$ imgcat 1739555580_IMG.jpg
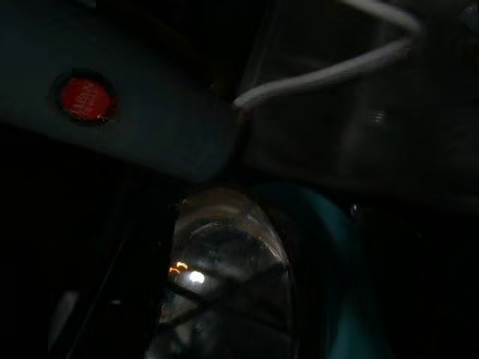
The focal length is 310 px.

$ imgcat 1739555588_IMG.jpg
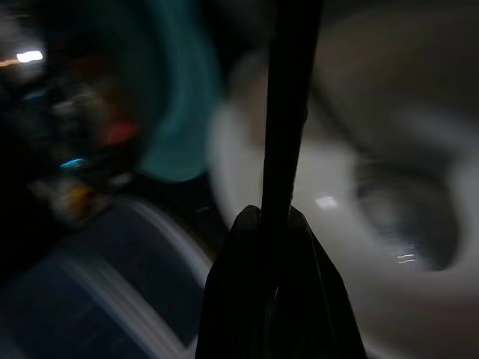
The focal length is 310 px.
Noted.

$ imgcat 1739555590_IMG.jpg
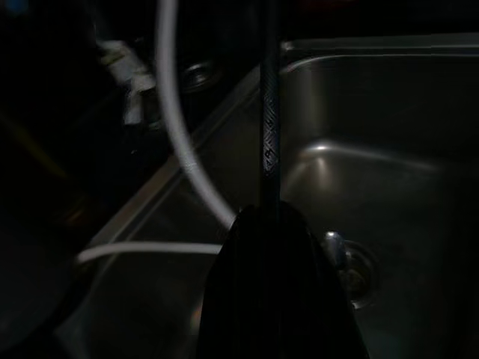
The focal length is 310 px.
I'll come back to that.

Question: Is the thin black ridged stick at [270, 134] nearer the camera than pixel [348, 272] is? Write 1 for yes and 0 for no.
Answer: 1

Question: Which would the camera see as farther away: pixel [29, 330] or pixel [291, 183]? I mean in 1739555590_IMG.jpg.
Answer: pixel [291, 183]

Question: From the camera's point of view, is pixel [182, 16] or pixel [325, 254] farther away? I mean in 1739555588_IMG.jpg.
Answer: pixel [182, 16]

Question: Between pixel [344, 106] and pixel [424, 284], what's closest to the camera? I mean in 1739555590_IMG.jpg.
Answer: pixel [424, 284]

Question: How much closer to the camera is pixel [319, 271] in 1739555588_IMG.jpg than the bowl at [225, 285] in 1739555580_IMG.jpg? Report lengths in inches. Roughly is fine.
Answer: 4

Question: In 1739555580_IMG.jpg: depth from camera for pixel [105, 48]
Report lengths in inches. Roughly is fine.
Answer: 9

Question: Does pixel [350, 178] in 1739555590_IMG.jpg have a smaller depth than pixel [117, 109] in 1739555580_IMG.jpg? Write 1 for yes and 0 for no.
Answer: 0

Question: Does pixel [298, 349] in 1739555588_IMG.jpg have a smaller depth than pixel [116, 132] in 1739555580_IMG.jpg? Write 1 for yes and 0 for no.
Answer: 1

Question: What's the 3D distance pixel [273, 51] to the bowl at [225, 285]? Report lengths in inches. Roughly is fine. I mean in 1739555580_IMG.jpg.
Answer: 12

